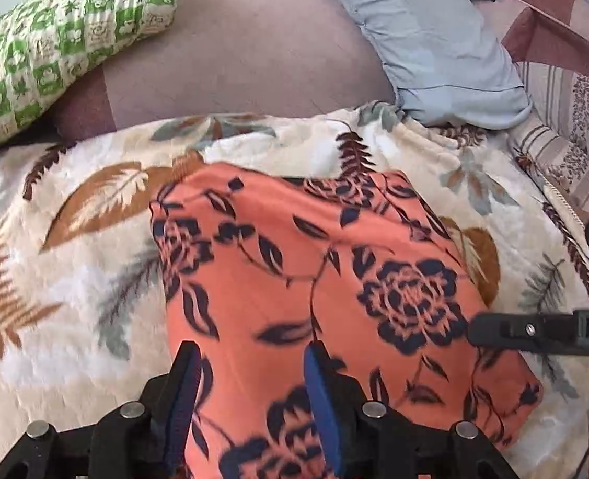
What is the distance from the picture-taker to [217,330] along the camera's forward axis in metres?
0.157

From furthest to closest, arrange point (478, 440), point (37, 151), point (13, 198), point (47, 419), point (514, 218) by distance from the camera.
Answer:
1. point (514, 218)
2. point (37, 151)
3. point (13, 198)
4. point (47, 419)
5. point (478, 440)

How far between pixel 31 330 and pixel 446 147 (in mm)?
564

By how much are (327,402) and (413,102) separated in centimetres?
47.3

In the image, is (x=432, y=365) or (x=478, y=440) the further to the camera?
(x=432, y=365)

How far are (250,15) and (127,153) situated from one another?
284 mm

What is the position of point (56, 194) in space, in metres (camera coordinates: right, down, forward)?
(-0.273, -0.059, 0.296)

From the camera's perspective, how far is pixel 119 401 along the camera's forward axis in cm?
17.2

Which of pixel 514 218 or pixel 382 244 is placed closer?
pixel 382 244

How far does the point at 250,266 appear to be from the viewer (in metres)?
0.189

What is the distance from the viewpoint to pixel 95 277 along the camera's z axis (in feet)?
0.772

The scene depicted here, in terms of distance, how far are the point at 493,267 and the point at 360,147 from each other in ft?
0.754

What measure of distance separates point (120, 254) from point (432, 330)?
0.257 m

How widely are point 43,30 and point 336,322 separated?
43.5cm

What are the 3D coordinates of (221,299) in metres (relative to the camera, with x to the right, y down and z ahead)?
(-0.040, 0.033, 0.169)

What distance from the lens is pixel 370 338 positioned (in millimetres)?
175

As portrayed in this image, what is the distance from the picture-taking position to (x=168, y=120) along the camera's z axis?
0.381 metres

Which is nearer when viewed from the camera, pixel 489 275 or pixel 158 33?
pixel 489 275

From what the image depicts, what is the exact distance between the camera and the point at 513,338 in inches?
5.73

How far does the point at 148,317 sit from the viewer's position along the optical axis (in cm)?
22.1

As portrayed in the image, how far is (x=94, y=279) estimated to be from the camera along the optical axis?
0.234 m

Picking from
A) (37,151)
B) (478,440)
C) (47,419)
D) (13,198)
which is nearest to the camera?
(478,440)

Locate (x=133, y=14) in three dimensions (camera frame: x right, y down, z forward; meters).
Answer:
(-0.178, -0.279, 0.280)
